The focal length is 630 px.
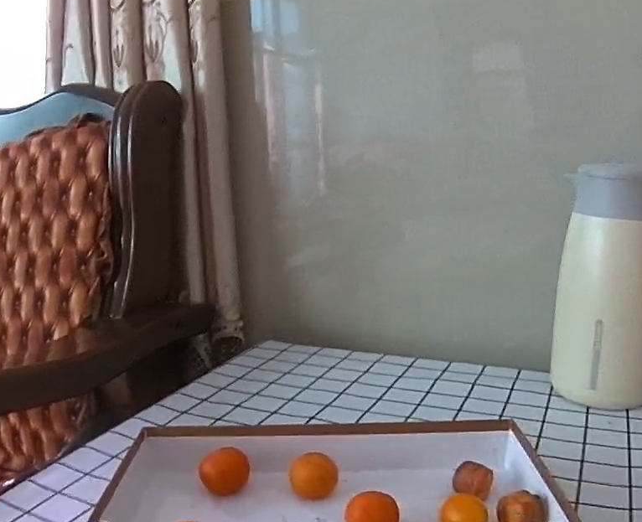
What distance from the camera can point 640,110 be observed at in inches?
27.94

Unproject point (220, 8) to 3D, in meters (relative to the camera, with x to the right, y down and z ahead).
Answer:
(-0.157, -0.410, 0.941)

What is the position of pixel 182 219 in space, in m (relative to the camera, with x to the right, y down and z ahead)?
(-0.209, -0.067, 0.937)

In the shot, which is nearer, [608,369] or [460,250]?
[608,369]

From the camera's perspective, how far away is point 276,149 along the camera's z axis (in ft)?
3.070

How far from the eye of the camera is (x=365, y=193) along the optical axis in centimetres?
88.6

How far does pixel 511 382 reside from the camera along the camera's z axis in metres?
0.738

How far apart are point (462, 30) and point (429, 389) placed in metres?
0.477

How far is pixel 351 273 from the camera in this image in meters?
0.911

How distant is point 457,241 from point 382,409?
0.908 ft

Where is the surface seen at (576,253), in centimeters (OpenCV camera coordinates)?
(28.3, -1.6, 66.0)

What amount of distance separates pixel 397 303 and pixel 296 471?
0.434 meters

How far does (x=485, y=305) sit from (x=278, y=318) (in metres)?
0.324

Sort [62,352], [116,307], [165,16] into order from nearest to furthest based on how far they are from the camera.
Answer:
1. [62,352]
2. [116,307]
3. [165,16]

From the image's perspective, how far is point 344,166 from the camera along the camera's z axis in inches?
35.15

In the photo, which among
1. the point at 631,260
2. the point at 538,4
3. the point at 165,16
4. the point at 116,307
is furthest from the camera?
the point at 165,16

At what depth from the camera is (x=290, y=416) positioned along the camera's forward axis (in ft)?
2.165

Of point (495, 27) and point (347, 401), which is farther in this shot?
point (495, 27)

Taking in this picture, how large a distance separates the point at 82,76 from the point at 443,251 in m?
0.642

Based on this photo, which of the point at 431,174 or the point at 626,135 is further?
the point at 431,174

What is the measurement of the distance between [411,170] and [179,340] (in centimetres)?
41.5

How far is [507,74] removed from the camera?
779mm

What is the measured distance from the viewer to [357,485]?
0.501 meters
